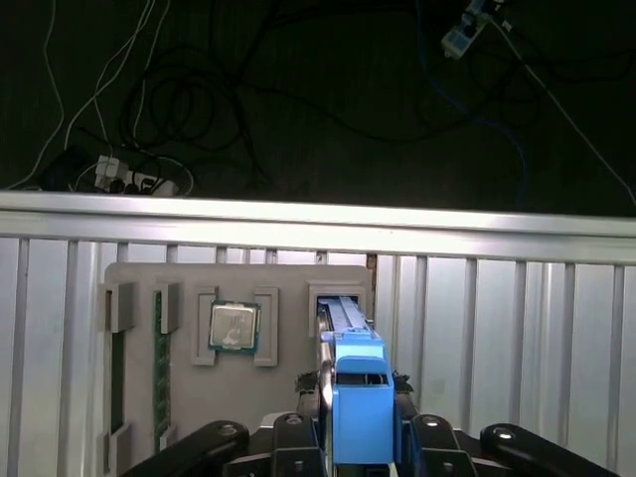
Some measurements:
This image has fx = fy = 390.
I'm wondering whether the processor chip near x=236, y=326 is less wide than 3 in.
Yes.
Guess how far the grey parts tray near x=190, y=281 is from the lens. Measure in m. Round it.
0.30 m or so.
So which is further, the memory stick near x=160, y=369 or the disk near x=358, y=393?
That's the memory stick.
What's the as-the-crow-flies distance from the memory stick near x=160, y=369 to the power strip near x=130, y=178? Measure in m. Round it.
About 0.96 m, straight-line.
